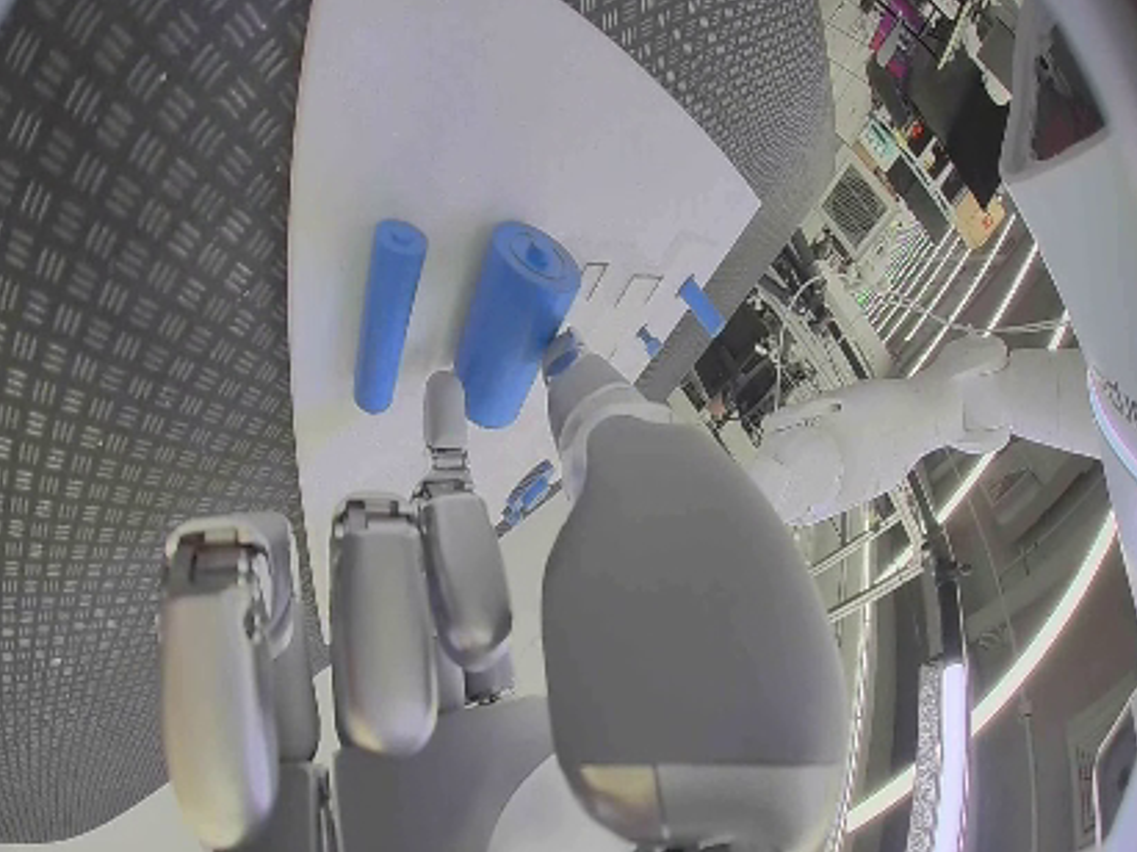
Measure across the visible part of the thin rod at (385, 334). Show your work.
Real size ≈ 4.9 cm
Edge pixels: (374, 413), (402, 222)
Size in pixels = √((402 − 374)² + (413 − 222)²) = 193 px
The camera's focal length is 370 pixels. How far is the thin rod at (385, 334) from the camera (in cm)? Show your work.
Depth = focal length × real size / size in pixels = 370 × 4.9 / 193 = 9.4 cm
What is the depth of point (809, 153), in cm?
28.2
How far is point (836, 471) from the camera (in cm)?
32.3
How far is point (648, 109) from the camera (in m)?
0.12
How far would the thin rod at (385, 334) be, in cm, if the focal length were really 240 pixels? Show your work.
Depth = focal length × real size / size in pixels = 240 × 4.9 / 193 = 6.1 cm
